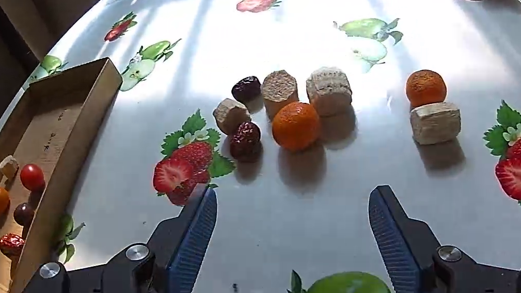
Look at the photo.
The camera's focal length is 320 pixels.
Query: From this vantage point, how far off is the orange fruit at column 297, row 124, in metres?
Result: Roughly 0.215 metres
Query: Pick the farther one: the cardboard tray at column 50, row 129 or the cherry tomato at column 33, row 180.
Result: The cardboard tray
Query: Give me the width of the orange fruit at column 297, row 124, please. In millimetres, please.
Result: Roughly 33 millimetres
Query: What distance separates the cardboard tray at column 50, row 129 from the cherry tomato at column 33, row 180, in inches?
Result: Roughly 4.2 inches
